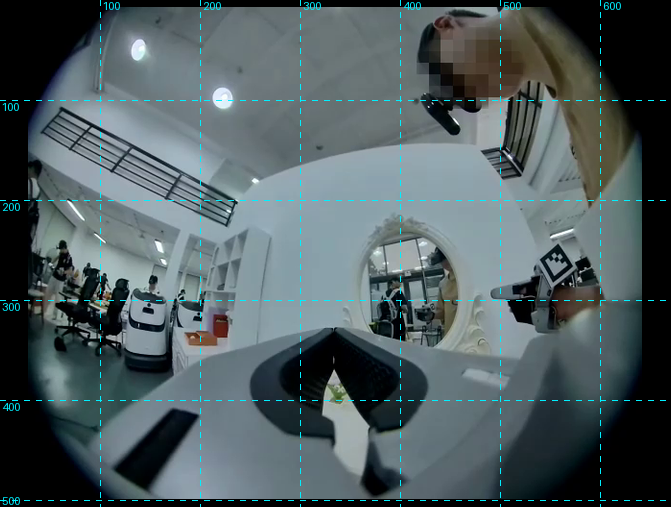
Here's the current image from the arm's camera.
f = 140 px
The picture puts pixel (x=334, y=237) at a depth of 1.003 m.
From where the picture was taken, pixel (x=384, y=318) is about 0.656 m away.
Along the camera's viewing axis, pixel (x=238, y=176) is 3.905 m out.
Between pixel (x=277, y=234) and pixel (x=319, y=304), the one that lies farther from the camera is pixel (x=277, y=234).
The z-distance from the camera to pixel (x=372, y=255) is 0.773 m.
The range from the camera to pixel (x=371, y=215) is 0.884 m.
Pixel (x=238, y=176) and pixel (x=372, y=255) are 5.241 m apart.
